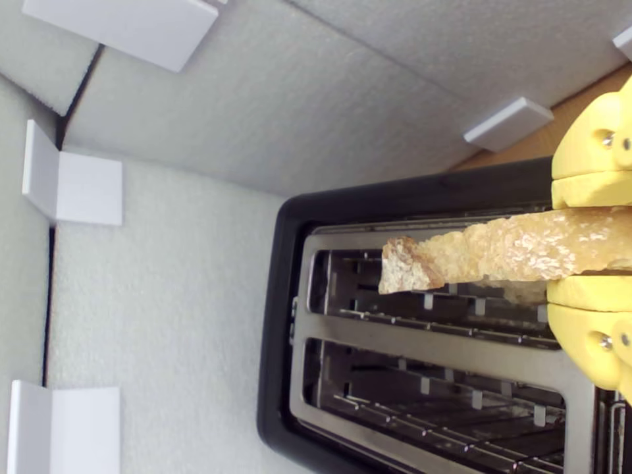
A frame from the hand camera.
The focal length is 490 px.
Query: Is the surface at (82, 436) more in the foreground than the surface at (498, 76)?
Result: yep
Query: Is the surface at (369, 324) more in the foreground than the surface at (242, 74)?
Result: yep
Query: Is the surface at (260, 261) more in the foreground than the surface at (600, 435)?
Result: nope
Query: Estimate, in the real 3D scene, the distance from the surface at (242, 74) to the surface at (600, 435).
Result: 37.6 cm
